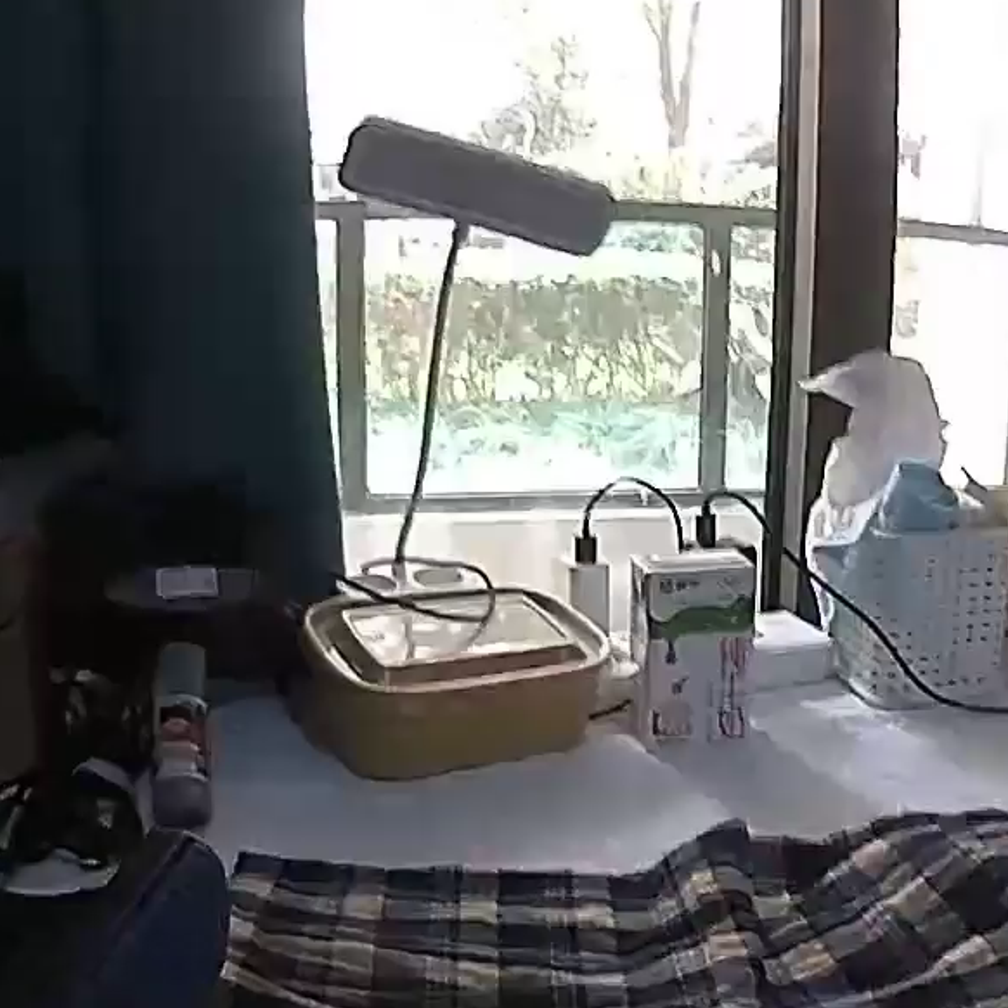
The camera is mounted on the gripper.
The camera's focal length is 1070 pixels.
**Is the small carton at (695, 603) too wide for gripper fingers that max out at 0.1 m?**
nope

**Which horizontal direction does the small carton at (695, 603) take toward the white perforated basket at (936, 588) in this image, right or left?**
right

